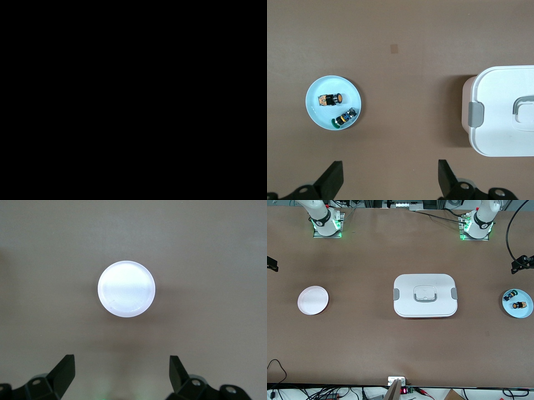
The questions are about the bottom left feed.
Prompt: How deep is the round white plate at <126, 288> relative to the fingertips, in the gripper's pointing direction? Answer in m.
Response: The round white plate at <126, 288> is 0.371 m ahead.

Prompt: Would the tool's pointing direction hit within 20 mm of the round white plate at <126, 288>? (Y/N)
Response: N

